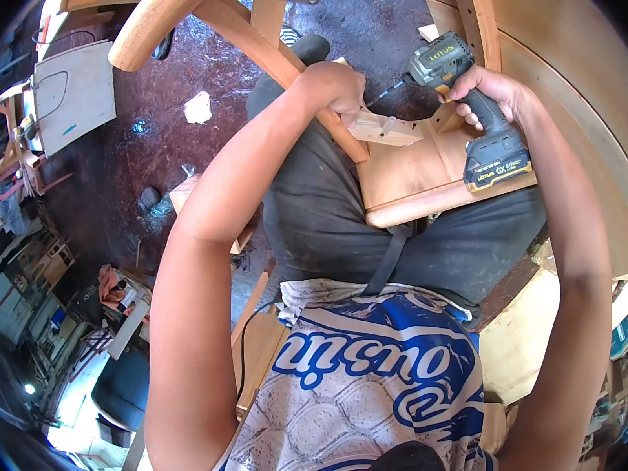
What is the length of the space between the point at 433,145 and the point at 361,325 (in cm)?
34.4

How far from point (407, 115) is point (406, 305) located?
2.187ft

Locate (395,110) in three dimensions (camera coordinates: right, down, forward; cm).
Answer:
(26.9, -41.7, 69.0)

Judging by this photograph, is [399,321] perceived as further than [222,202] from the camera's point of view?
Yes

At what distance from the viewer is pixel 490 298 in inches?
43.65

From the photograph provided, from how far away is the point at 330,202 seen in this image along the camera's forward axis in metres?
0.361

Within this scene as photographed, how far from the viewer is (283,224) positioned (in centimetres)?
37.6

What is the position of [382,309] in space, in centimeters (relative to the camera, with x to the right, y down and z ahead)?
(8.4, 9.1, 27.8)

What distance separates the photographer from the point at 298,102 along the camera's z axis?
23.4 centimetres

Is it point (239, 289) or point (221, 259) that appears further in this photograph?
point (239, 289)

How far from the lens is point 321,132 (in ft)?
1.096

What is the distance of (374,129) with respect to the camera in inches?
14.91

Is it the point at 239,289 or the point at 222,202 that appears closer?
the point at 222,202

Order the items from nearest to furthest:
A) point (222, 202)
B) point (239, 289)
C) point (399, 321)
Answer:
point (222, 202)
point (399, 321)
point (239, 289)

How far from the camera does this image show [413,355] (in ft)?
0.687

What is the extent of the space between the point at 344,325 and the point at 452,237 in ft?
0.839

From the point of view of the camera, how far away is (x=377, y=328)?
0.241 metres

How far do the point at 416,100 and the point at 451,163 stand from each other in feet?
1.439

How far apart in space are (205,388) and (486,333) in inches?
71.08

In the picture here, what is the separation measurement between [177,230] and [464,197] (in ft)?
1.336

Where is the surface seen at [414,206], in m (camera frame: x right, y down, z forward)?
(0.171, -0.050, 0.382)

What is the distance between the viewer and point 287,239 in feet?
1.281

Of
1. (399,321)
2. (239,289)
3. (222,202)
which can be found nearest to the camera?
(222,202)
